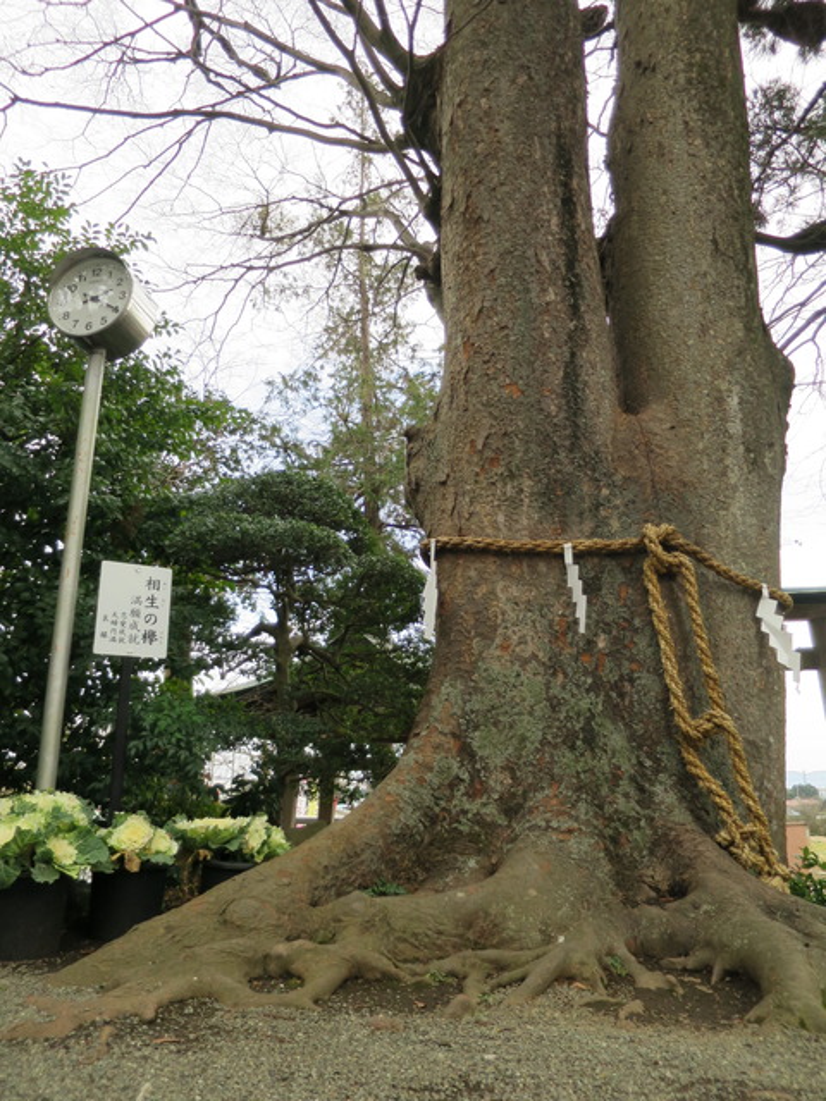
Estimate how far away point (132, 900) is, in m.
3.230
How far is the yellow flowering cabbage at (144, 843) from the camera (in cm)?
319.5
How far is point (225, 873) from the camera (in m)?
3.461
